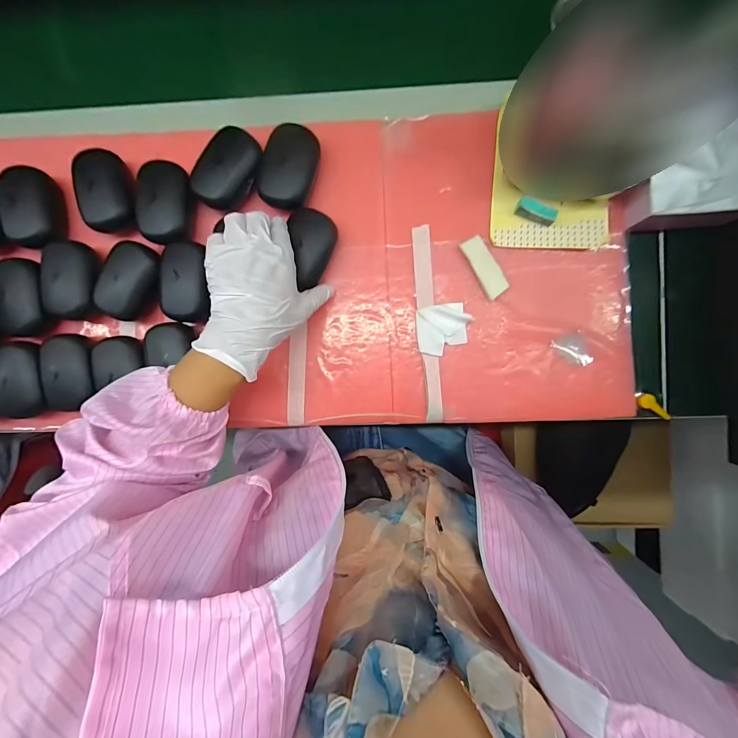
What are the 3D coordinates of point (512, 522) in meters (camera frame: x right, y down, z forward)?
(0.118, 0.126, 0.261)

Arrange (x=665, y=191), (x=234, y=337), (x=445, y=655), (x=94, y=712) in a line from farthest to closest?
(x=665, y=191) > (x=234, y=337) > (x=445, y=655) > (x=94, y=712)

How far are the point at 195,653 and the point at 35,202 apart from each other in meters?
0.492

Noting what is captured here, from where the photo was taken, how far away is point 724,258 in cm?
34.9

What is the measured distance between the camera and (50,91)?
2.523 ft

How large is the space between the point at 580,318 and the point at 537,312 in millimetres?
46

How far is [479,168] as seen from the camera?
0.353 metres

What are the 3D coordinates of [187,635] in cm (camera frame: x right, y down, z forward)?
(-7.9, 11.6, 13.9)

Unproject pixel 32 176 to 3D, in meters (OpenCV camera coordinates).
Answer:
(-0.385, -0.220, 0.366)

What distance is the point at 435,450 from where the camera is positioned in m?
0.459

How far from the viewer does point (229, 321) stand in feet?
0.883

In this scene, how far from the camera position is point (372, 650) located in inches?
5.53

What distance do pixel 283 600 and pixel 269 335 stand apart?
7.93 inches

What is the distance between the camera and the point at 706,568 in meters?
0.711

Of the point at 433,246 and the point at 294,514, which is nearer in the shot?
the point at 294,514

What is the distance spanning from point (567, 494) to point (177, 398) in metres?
0.572

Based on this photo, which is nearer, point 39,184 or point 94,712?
point 94,712

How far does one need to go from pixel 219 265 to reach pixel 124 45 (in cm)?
101.9

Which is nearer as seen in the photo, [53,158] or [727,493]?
[53,158]

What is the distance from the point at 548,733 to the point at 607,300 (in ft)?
1.195

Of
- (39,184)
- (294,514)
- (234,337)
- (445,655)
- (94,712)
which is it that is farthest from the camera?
(39,184)

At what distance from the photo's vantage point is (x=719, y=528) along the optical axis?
2.206 ft

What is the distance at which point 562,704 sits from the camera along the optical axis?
0.145 m
